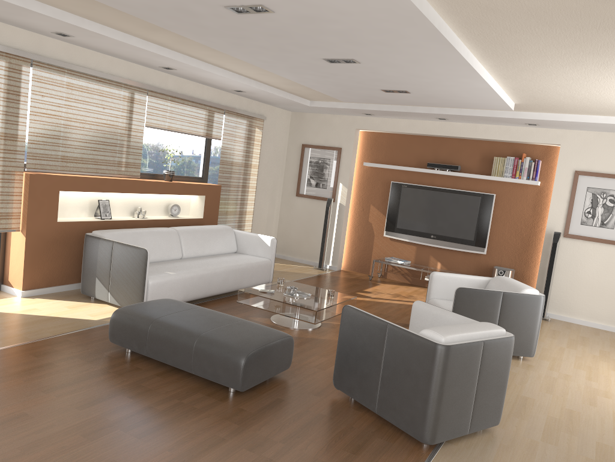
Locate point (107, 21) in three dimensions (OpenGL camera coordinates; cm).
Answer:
(-169, 178, -452)

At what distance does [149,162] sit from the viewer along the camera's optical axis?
22.3ft

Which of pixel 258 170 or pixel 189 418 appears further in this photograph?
pixel 258 170

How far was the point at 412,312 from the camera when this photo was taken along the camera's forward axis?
4.17m

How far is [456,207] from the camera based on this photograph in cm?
792

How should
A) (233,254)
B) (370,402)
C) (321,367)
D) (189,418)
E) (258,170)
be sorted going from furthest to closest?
(258,170), (233,254), (321,367), (370,402), (189,418)

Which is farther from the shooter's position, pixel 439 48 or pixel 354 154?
pixel 354 154

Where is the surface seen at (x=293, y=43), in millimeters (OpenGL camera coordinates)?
(-109, 1450, -4114)

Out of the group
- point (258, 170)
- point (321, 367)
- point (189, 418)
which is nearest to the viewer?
point (189, 418)

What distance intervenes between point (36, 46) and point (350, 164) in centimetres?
485

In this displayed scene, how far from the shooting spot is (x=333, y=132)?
869 cm

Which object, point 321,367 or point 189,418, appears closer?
point 189,418

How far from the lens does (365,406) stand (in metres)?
3.55

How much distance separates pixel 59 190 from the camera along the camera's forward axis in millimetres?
5357

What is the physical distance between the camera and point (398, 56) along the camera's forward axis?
13.5ft

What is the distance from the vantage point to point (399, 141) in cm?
841

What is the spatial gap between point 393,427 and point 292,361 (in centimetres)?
118

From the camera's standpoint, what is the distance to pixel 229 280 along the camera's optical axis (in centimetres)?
608

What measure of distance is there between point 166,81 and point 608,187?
5.72 m

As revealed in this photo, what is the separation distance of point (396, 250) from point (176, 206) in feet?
11.6

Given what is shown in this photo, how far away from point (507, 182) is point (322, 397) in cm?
515

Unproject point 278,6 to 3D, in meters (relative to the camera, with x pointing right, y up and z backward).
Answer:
(-0.17, 1.36, -3.22)

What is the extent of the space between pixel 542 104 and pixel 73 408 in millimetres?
5426
